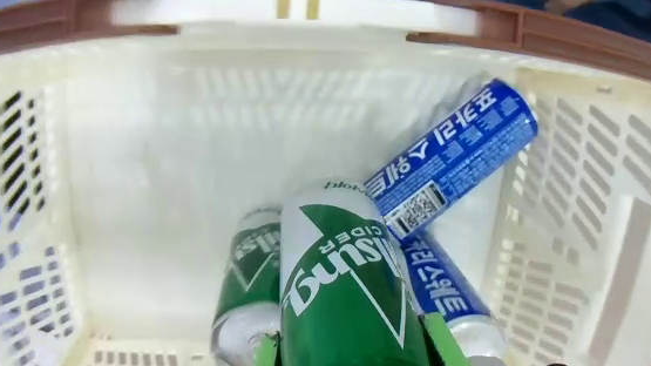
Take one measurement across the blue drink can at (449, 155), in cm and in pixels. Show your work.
Physical size ≈ 5.0 cm
Opposite edges: (430, 131), (474, 186)
Size in the image = √((474 - 430)² + (186 - 131)²) = 70 px
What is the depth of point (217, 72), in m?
0.273
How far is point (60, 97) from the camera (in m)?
0.255
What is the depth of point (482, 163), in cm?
28.2
